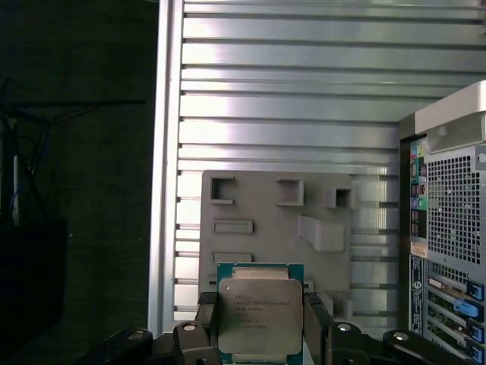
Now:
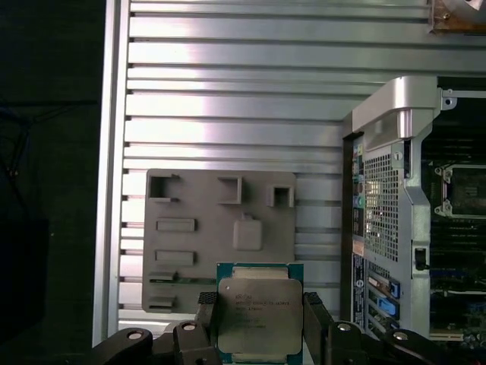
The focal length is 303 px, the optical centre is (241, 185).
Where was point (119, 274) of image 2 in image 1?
[174, 276]
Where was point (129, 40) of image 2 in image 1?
[183, 41]
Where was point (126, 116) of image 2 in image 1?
[180, 117]
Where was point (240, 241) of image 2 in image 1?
[323, 243]
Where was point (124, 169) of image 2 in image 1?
[178, 171]
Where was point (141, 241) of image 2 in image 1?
[196, 243]
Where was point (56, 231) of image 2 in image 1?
[75, 232]
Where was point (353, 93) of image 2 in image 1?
[407, 95]
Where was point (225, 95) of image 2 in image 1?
[277, 96]
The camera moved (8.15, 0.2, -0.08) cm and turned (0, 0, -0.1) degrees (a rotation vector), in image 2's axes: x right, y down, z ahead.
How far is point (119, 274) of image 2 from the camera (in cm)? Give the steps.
Same point in image 1: (174, 276)
Lens distortion: small
With the camera's turn undone = (174, 276) rotated by (0, 0, 0.1) degrees = (174, 276)
Shift in x = 174 - 119 = 55 px
Pixels from centre = 174 - 241 = -67 px
Depth = (focal length * move right - pixels from centre * move ahead) / shift = (303 * 8.15 - (-67) * (-0.08)) / 55 = (2469.45 - 5.36) / 55 = 2464.09 / 55 = 44.8 cm
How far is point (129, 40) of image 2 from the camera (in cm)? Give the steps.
Same point in image 1: (183, 41)
Lens distortion: small
With the camera's turn undone = (183, 41) rotated by (0, 0, 0.1) degrees = (183, 41)
Shift in x = 183 - 129 = 54 px
Pixels from centre = 183 - 241 = -58 px
Depth = (focal length * move right - pixels from centre * move ahead) / shift = (303 * 8.15 - (-58) * (-0.08)) / 54 = (2469.45 - 4.64) / 54 = 2464.81 / 54 = 45.6 cm
